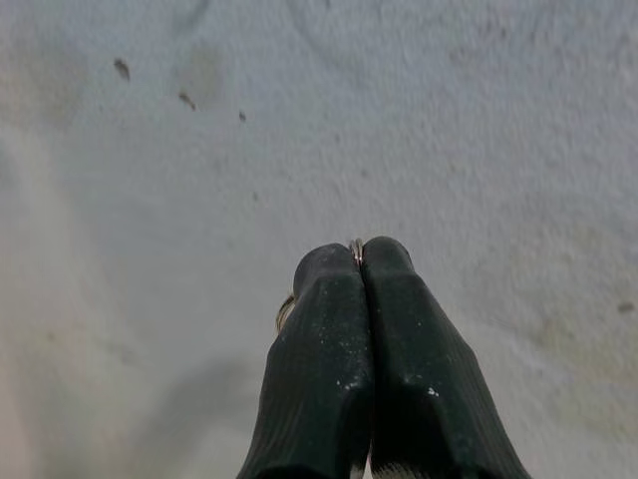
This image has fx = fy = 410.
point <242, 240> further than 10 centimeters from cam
yes
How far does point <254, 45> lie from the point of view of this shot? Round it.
15 centimeters
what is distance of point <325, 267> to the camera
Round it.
8 centimeters
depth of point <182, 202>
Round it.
20 centimeters
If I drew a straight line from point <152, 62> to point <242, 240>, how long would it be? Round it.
9 centimeters
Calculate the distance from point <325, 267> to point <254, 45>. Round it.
11 centimeters
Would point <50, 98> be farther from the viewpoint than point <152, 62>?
yes
